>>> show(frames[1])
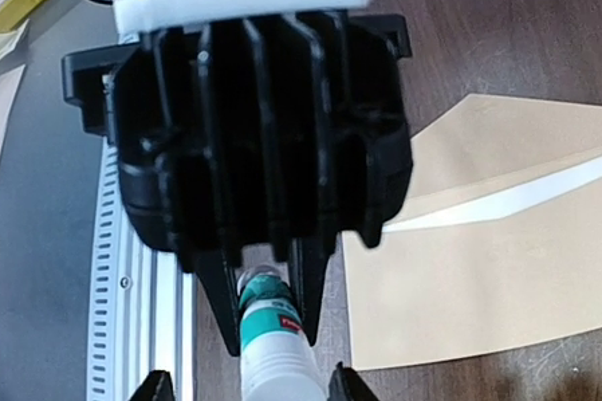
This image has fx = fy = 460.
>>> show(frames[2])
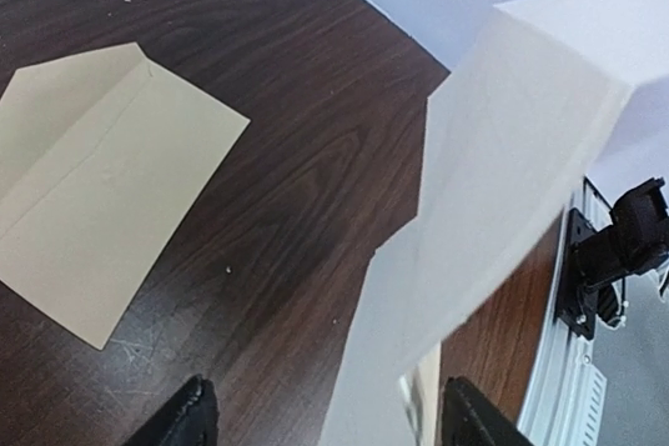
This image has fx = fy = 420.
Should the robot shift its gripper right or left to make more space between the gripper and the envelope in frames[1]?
Left.

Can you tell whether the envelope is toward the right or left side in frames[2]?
Left.

